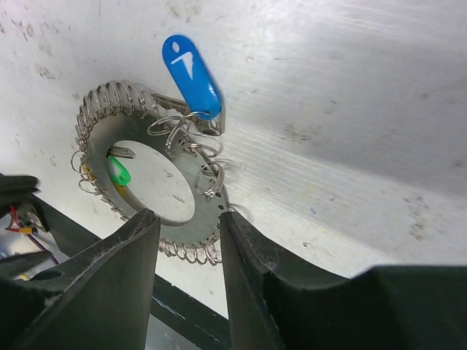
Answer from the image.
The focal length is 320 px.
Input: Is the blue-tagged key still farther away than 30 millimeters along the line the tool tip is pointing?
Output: Yes
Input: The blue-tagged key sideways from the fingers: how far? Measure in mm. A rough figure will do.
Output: 3 millimeters to the left
